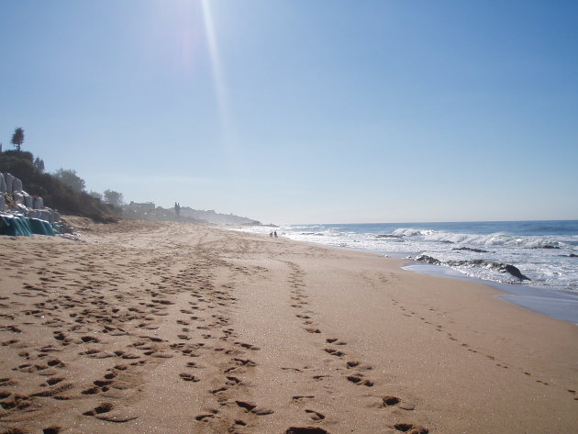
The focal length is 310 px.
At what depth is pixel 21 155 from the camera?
31203mm

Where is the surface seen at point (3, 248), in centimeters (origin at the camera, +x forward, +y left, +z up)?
(780, 717, -78)

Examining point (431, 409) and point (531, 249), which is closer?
point (431, 409)

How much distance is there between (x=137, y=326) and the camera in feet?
13.3

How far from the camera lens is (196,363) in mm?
3176

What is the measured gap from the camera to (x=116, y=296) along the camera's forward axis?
521cm

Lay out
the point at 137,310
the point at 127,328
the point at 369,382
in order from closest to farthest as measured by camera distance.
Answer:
the point at 369,382 < the point at 127,328 < the point at 137,310

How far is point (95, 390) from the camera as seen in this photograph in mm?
2521

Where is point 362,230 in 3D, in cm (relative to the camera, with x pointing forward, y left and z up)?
(7306, -1736, -323)

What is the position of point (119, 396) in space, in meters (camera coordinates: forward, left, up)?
(2.48, 1.35, -1.43)

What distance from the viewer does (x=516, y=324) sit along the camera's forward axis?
5941 millimetres

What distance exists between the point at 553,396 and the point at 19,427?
4.66 m

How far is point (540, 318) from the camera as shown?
21.3 ft

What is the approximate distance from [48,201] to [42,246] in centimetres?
2030

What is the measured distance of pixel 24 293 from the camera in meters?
4.67

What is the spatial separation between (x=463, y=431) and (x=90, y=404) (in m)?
2.89

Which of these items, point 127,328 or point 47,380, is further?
point 127,328

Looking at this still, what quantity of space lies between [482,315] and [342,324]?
348cm

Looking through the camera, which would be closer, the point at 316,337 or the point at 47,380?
the point at 47,380

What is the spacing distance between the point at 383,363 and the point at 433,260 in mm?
14442

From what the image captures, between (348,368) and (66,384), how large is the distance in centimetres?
262

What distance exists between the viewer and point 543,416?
2828 millimetres

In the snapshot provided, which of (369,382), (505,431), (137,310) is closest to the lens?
(505,431)
